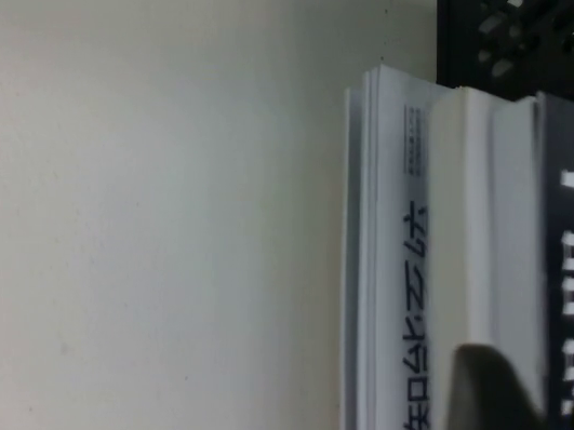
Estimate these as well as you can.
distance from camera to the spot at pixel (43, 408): 9.1 inches
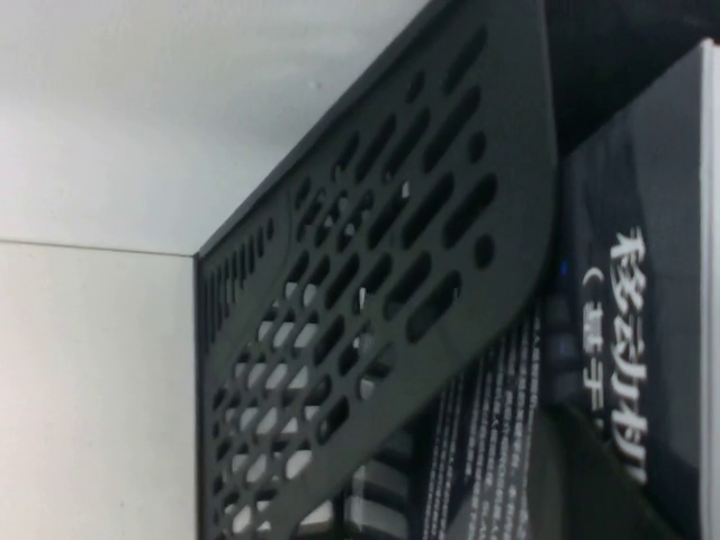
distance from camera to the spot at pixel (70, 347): 14.6 inches
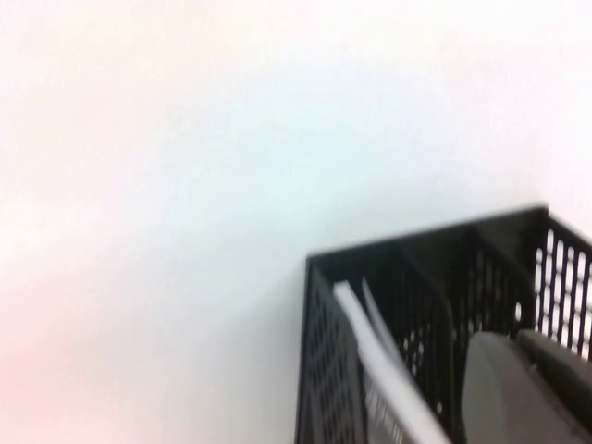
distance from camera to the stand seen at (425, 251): 20.9 inches
